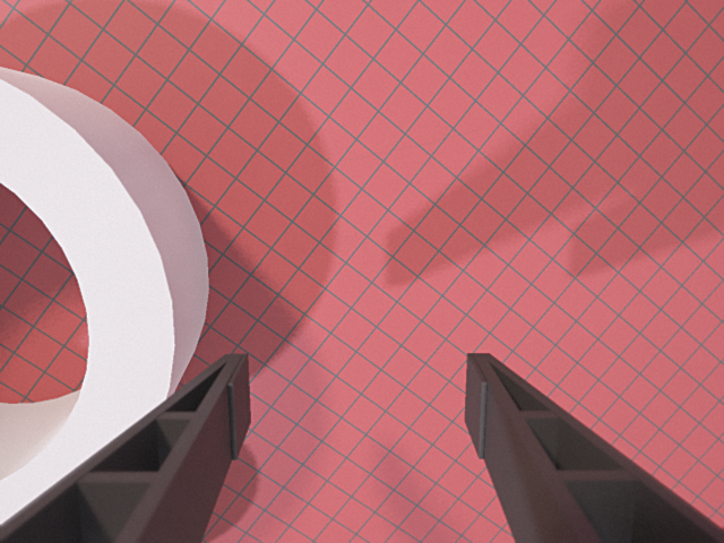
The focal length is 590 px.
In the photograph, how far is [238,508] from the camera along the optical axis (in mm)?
186

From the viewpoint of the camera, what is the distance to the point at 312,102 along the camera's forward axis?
6.36 inches

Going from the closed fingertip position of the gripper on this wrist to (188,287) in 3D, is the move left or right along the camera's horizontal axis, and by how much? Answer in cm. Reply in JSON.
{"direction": "left", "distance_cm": 4.0}

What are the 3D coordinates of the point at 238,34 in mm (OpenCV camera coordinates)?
(-33, -63, 156)

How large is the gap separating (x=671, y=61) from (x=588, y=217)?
0.05 metres

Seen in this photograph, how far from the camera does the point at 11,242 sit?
0.16m

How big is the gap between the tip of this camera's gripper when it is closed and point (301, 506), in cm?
8.4

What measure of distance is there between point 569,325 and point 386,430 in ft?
0.22

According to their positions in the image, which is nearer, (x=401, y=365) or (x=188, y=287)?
(x=188, y=287)

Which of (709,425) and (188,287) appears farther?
(709,425)

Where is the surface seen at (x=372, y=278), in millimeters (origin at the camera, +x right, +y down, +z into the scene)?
(3, 2, 174)

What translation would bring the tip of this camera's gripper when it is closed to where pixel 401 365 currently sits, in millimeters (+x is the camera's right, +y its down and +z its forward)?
(13, 5, 58)

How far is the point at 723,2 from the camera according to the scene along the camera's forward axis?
0.17 meters

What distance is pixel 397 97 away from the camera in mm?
164

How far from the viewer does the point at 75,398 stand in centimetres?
16.4

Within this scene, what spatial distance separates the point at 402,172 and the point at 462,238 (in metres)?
0.03

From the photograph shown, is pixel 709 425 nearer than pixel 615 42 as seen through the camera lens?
No

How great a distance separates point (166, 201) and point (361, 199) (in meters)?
0.06

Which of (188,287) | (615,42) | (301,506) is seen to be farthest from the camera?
(301,506)

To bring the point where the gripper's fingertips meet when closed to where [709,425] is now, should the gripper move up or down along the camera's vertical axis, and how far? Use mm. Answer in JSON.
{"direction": "down", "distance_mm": 27}

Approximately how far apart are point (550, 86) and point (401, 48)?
0.04 m

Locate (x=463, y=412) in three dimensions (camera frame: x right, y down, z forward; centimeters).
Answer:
(3.2, 4.5, 18.6)

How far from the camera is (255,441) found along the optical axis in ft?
0.59

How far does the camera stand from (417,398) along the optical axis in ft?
0.60

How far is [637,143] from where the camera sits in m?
0.17

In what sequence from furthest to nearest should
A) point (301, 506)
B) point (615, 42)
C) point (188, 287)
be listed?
point (301, 506) > point (615, 42) > point (188, 287)

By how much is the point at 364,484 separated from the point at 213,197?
0.332 feet
